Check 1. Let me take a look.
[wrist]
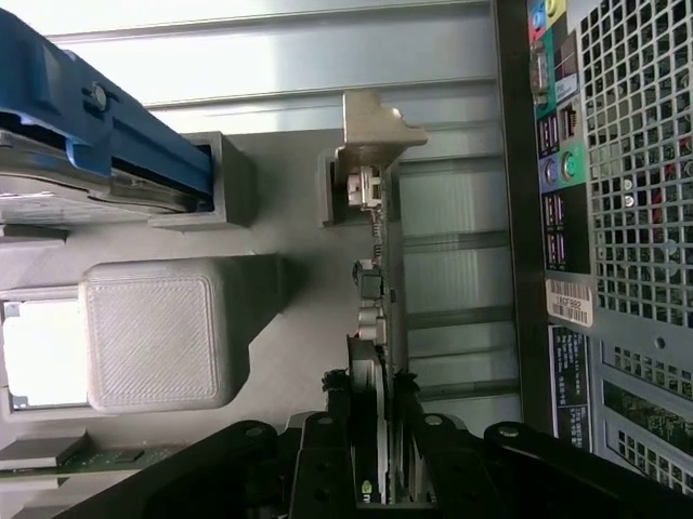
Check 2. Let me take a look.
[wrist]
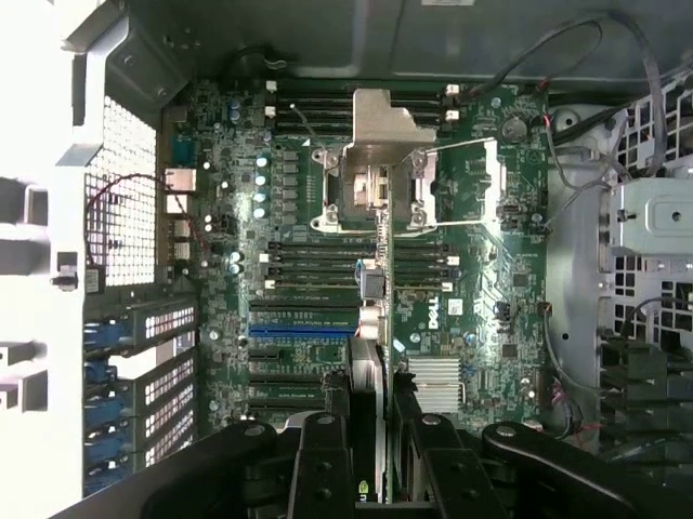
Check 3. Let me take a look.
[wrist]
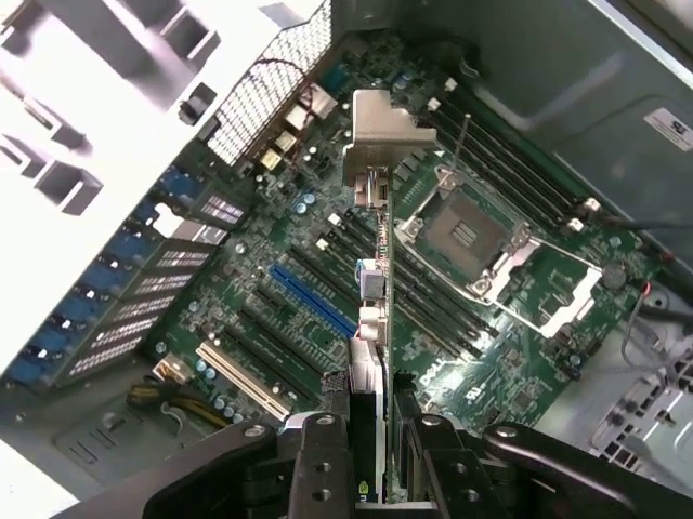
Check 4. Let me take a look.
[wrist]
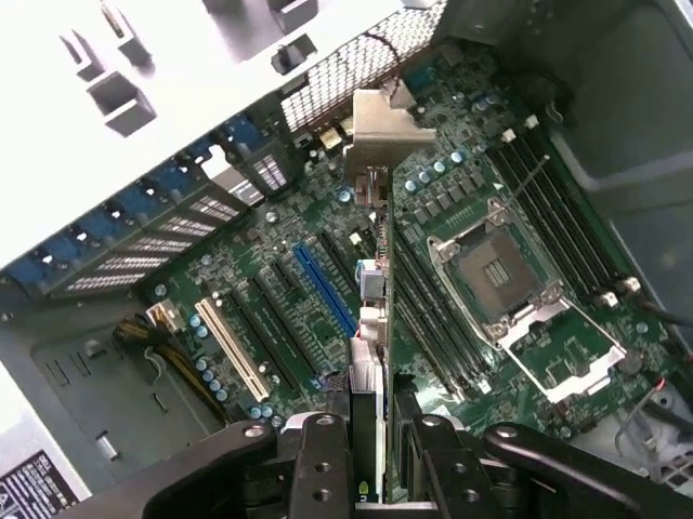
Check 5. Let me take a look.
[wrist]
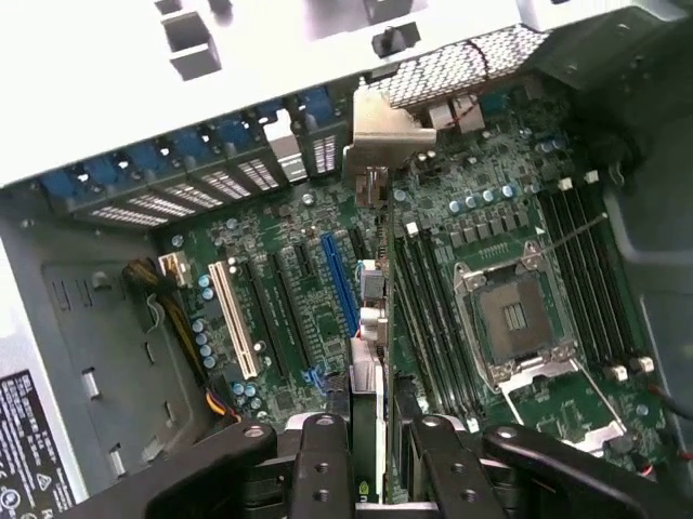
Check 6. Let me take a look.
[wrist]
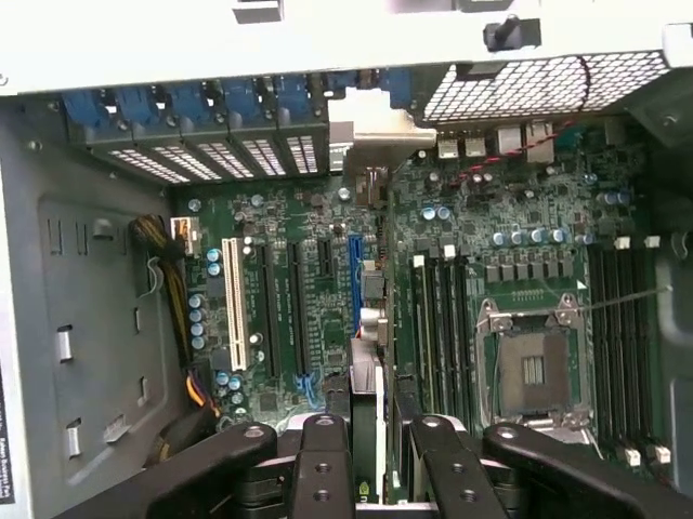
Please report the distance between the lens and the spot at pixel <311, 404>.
11.1 inches.
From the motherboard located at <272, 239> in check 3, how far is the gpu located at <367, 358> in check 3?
8.0 inches.
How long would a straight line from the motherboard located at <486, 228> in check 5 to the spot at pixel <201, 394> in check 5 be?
9.5 inches.
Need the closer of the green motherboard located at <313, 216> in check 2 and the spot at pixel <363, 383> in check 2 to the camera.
The spot at pixel <363, 383> in check 2.
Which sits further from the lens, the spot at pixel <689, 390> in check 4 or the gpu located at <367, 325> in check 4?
The spot at pixel <689, 390> in check 4.
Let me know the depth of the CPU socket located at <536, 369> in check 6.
11.4 inches.
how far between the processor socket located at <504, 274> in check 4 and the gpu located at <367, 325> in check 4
8.1 inches.
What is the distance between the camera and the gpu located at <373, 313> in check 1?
6.0 inches.
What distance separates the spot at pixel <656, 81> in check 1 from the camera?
5.0 inches.
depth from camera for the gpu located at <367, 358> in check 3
5.9 inches.
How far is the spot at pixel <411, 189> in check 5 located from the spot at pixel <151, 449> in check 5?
9.3 inches.
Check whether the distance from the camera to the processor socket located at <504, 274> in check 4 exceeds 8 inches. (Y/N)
Y.
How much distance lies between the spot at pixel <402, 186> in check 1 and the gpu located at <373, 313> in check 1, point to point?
3.6 inches.
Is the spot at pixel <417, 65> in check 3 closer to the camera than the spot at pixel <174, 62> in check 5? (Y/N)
N.
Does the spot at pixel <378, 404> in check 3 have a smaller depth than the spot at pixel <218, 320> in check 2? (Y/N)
Y.
